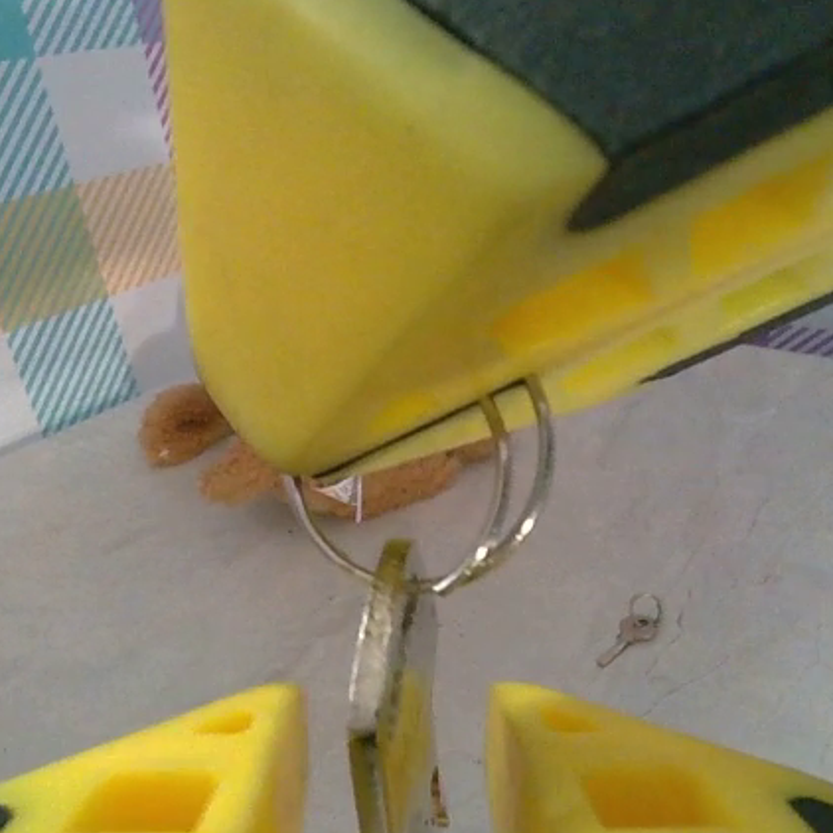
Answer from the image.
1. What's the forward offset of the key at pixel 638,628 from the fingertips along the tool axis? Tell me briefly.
About 0.190 meters along the axis.
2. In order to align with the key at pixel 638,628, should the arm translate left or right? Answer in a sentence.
I'd say right.
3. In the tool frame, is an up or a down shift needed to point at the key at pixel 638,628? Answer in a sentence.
It's down.
